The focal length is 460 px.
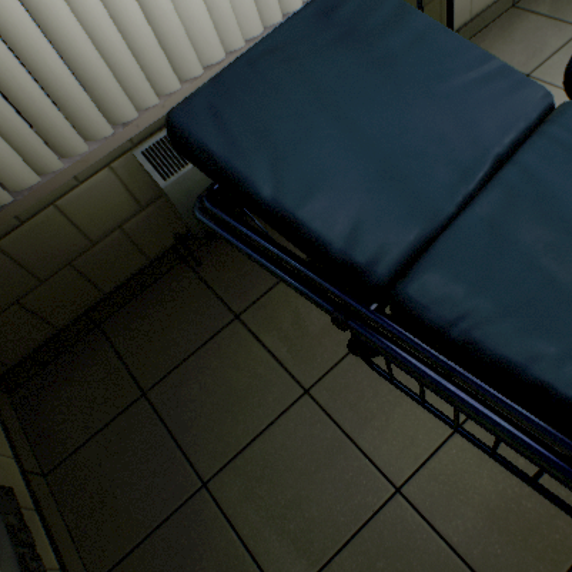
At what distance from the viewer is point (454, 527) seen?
1.36 metres

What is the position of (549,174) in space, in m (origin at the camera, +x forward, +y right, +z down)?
(0.99, 0.60, -0.25)

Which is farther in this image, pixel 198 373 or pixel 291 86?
pixel 198 373

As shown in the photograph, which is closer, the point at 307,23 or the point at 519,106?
the point at 519,106

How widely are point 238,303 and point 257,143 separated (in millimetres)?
1066

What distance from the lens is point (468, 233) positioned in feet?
3.17

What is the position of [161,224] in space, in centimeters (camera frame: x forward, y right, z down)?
(219, -55, -27)

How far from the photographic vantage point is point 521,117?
111 centimetres

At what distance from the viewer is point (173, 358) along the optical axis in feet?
6.70

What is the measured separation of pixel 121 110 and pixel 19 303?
90 cm

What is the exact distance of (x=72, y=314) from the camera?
2.18 m

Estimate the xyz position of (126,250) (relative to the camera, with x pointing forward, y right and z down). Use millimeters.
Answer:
(2153, -699, -151)

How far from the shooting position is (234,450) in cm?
173

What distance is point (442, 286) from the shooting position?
0.91 m

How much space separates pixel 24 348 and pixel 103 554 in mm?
957

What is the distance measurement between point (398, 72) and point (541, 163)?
44cm

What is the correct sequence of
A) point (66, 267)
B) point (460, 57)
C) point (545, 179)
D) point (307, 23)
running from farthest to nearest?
1. point (66, 267)
2. point (307, 23)
3. point (460, 57)
4. point (545, 179)

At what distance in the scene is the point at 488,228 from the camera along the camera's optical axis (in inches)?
37.8

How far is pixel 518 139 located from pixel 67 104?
4.58ft

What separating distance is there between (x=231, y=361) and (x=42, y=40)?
123cm

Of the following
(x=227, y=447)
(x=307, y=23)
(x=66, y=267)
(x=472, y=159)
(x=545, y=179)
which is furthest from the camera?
(x=66, y=267)

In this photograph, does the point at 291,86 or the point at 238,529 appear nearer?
the point at 291,86

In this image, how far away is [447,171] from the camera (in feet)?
3.49
